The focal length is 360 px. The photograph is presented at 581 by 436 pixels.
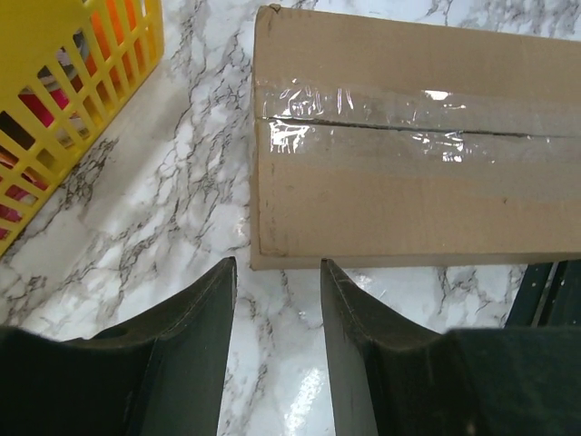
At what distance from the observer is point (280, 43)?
0.731ft

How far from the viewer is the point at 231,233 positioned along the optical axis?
0.297 metres

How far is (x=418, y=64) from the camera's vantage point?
23.8 cm

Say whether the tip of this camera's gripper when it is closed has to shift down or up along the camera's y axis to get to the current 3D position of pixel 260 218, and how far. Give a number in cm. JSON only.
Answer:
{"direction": "up", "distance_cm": 2.1}

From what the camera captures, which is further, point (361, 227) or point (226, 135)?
point (226, 135)

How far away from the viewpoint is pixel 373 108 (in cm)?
22.5

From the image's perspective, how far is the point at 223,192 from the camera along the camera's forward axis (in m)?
0.303

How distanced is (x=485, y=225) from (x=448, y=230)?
0.086 ft

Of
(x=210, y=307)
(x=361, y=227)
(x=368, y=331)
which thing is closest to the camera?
(x=368, y=331)

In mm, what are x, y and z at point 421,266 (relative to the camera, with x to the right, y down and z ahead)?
(113, 39, 313)

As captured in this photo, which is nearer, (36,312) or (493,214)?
(493,214)

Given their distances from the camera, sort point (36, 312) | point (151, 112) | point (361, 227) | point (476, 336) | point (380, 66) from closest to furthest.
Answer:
point (476, 336) → point (361, 227) → point (380, 66) → point (36, 312) → point (151, 112)

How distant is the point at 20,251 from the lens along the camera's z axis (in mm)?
268

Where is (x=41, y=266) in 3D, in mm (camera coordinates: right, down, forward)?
(-192, 34, 268)

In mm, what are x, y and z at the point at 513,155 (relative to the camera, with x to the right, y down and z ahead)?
(147, -44, 235)

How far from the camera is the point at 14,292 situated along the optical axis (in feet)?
0.857

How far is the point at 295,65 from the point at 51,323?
9.97 inches

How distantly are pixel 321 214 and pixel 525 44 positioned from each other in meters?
0.204

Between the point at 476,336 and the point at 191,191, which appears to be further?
the point at 191,191

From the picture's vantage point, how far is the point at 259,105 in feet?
0.694

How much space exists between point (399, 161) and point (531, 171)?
94mm

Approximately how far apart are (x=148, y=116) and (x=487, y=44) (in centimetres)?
27.3

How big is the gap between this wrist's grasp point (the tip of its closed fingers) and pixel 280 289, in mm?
149

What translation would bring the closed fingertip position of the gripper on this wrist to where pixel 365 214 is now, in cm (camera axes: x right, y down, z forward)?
(4.9, -2.3, 6.0)

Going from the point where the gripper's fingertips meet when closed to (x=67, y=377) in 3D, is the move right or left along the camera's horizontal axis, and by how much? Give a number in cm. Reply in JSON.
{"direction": "left", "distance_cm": 2.1}

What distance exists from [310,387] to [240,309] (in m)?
0.083

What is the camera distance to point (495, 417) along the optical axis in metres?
0.029
